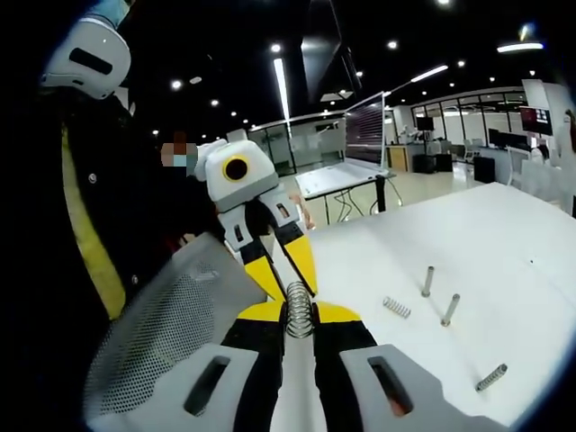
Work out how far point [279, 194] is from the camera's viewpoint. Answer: 0.208 meters.
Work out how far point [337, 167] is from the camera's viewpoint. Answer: 0.743 meters.
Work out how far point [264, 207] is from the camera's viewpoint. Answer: 0.210 meters.
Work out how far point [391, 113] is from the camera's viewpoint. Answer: 5.066 meters.
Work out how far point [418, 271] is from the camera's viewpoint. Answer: 0.310 meters.
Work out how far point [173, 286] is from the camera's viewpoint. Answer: 0.210 meters.
